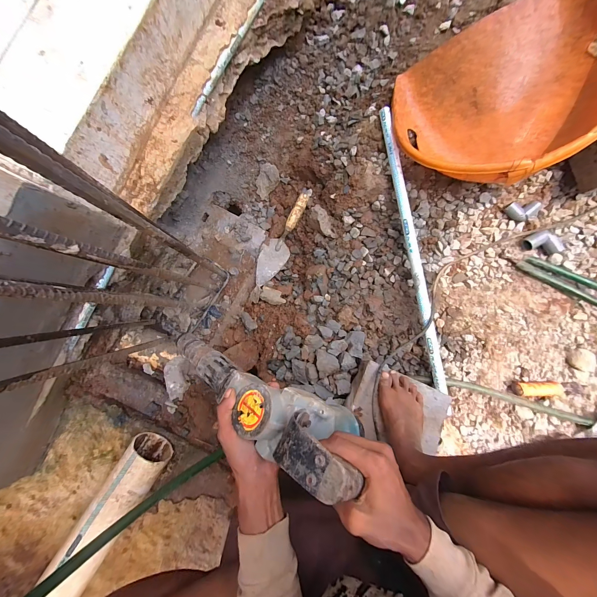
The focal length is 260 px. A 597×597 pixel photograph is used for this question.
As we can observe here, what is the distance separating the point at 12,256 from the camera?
368mm

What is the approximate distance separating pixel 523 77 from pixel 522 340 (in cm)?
60.6

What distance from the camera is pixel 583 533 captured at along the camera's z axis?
0.221 metres

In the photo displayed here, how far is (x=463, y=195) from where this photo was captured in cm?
67.8

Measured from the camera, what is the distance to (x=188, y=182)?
764mm

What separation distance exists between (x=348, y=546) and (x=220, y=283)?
0.669 metres

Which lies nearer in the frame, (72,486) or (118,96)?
(118,96)

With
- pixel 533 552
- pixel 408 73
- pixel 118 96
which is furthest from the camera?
pixel 408 73

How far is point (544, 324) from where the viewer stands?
0.644 metres

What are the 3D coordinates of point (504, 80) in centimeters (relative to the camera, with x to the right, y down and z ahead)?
(46.1, -48.9, 57.4)

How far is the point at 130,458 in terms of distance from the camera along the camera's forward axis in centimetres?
52.5

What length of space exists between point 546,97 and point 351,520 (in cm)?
85.4

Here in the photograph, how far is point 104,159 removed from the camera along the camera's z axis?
471 millimetres

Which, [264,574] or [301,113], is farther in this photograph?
[301,113]

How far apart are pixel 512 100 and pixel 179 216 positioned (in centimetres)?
88.8

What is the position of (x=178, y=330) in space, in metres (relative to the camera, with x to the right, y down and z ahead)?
(-0.370, 0.098, 0.790)

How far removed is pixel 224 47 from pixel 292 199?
0.371 meters

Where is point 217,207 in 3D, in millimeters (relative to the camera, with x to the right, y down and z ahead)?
(-260, -294, 826)

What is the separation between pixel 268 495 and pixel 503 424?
2.063 feet

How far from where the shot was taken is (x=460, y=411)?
25.86 inches

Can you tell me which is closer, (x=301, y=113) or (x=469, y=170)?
(x=469, y=170)

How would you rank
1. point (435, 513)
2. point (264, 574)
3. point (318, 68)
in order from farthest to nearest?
1. point (318, 68)
2. point (435, 513)
3. point (264, 574)

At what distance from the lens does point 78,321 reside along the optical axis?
0.532 meters
